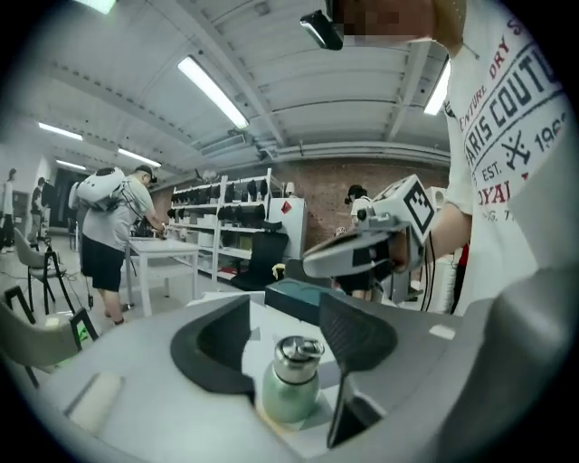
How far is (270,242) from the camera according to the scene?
186.8 centimetres

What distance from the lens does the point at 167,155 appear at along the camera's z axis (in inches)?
111.55

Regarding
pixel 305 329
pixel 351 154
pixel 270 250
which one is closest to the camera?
pixel 305 329

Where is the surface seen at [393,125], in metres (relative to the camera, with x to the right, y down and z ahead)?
(1.661, -1.611, 1.480)

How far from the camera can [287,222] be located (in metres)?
1.974

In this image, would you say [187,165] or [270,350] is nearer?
[270,350]

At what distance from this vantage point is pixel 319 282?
0.934 metres

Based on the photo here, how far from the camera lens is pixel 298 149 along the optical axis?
223.5 centimetres

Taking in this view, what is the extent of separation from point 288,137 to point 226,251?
2528 millimetres

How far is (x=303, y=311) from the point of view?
1.227 feet

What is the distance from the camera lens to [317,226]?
8.058ft

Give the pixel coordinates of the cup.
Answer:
[292,384]

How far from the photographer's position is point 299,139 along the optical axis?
99.20 inches

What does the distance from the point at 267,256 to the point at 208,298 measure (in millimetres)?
1380

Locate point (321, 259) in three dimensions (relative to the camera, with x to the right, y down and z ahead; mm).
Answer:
(31, 28, 116)

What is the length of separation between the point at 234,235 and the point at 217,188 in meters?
1.008

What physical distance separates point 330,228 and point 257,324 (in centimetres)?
223.6

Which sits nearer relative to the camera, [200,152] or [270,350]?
[270,350]
